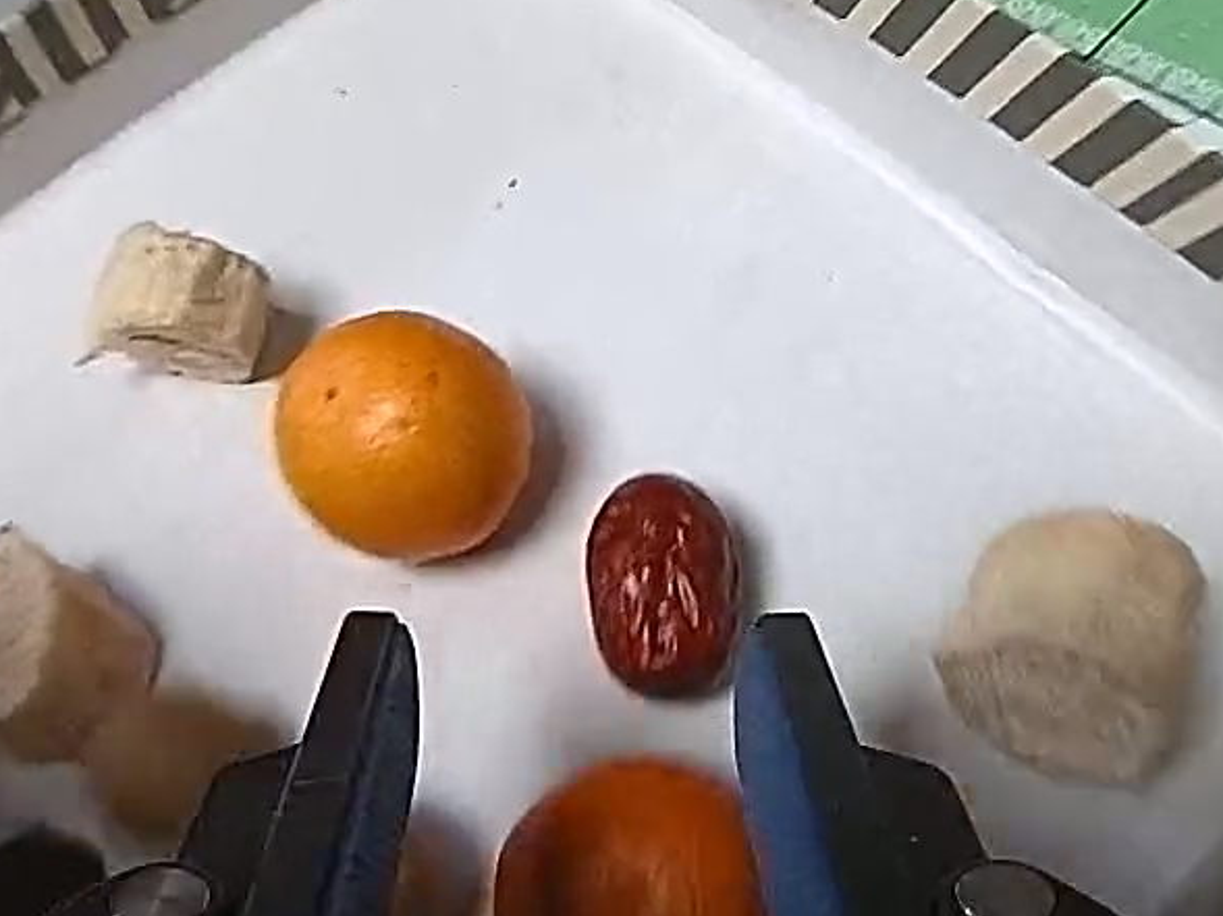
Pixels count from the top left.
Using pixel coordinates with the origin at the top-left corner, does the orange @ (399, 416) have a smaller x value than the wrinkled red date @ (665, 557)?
Yes.
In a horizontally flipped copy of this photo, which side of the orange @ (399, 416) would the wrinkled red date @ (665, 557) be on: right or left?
Left.
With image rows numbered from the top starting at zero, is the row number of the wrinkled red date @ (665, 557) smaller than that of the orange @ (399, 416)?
No.
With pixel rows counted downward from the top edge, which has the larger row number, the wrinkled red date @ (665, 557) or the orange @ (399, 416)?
The wrinkled red date.
